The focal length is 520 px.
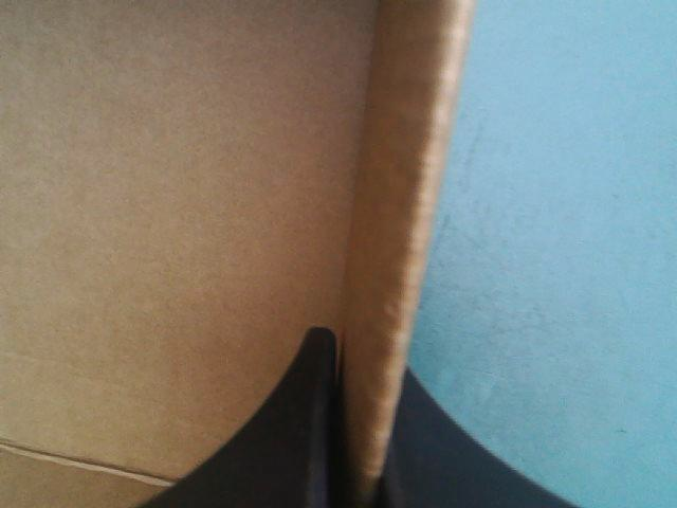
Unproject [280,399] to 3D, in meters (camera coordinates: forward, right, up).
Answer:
(0.087, -0.009, -0.028)

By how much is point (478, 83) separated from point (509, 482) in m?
0.260

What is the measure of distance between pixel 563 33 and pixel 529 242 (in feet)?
0.390

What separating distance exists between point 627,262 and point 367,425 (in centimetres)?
24.2

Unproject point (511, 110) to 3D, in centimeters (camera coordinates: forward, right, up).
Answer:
(28.8, 9.5, 6.5)

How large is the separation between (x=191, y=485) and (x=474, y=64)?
27.7cm

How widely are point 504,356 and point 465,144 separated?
114mm

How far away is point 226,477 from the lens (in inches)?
2.57

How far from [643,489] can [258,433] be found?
10.38 inches

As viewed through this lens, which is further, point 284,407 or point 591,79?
point 591,79

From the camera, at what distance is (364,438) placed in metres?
0.082

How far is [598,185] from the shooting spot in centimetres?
28.0

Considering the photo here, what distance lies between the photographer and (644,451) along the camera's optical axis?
0.262 metres

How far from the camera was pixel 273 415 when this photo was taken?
83mm

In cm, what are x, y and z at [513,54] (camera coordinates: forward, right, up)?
(29.2, 9.8, 9.7)

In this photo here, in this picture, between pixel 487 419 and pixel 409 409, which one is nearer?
pixel 409 409

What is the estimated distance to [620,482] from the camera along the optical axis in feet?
0.855

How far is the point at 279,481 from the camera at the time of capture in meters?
0.064

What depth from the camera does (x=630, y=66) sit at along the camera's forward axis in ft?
0.941

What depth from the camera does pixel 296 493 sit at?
0.061 meters
